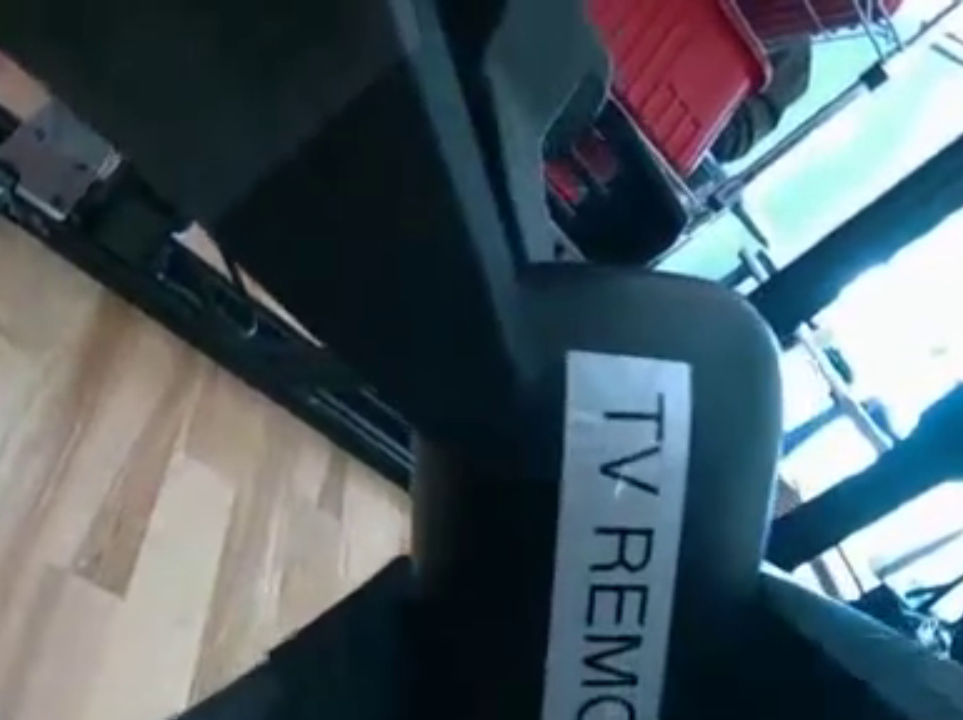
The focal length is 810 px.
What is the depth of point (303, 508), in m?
0.56
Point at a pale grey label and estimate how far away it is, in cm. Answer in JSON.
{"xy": [629, 391], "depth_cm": 8.0}
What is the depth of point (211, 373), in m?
0.56
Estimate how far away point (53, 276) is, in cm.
49.0
